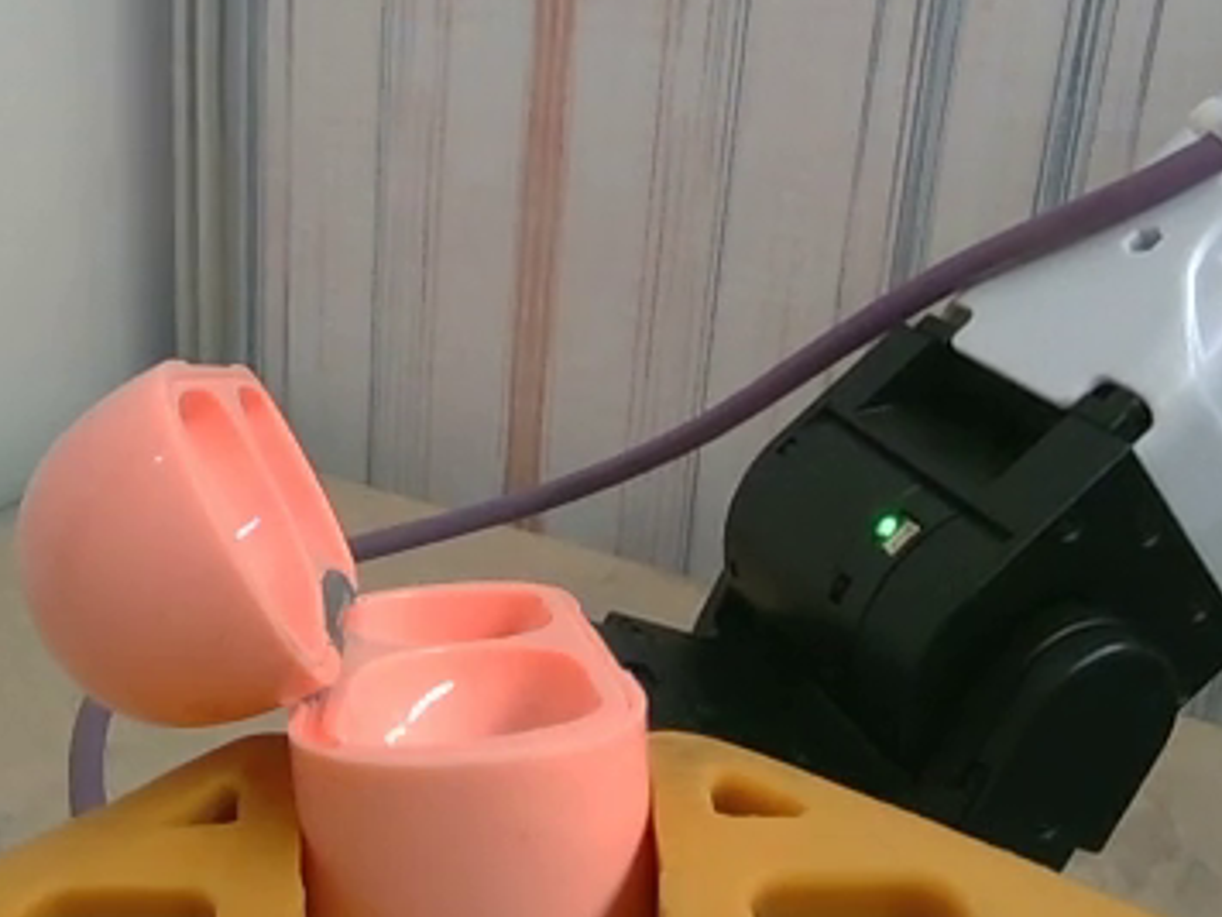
Quick check: width of the lid?
=> Somewhere near 0.8 inches.
I want to know how far the lid is from the camera.
=> About 2.9 inches from the camera.
Compute the depth of the pink charging case seen at column 437, row 839 in camera coordinates.
=> The pink charging case seen at column 437, row 839 sits about 2.7 inches away.
